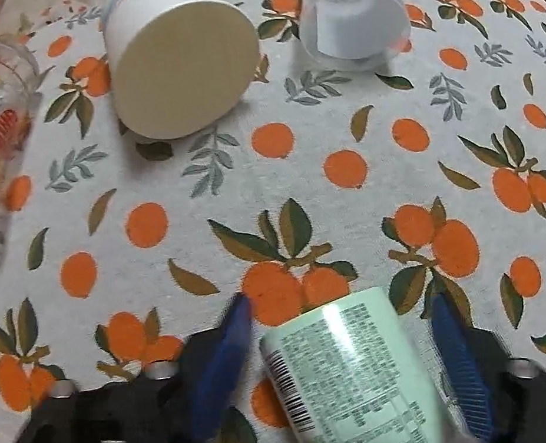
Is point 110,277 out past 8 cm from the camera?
Yes
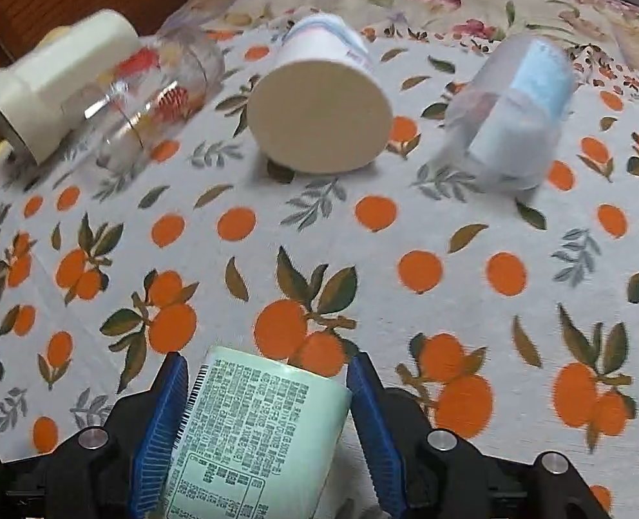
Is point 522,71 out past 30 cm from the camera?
No
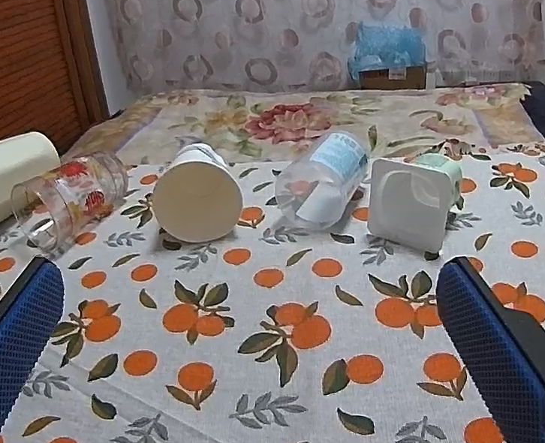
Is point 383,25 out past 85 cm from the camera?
Yes
